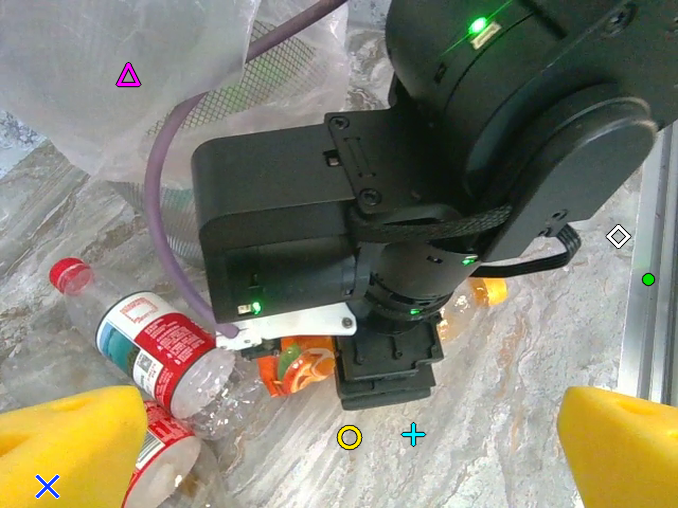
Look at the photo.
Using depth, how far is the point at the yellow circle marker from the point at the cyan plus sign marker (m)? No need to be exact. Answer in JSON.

{"estimate_m": 0.05}

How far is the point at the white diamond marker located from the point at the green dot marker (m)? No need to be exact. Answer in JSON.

{"estimate_m": 0.05}

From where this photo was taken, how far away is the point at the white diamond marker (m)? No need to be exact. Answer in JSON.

{"estimate_m": 0.39}

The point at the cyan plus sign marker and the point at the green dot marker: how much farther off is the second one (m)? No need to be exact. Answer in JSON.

{"estimate_m": 0.05}

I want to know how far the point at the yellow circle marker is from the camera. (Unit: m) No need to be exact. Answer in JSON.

{"estimate_m": 0.32}

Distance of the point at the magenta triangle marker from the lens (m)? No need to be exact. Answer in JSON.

{"estimate_m": 0.19}

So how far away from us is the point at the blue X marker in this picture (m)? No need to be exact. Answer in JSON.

{"estimate_m": 0.07}

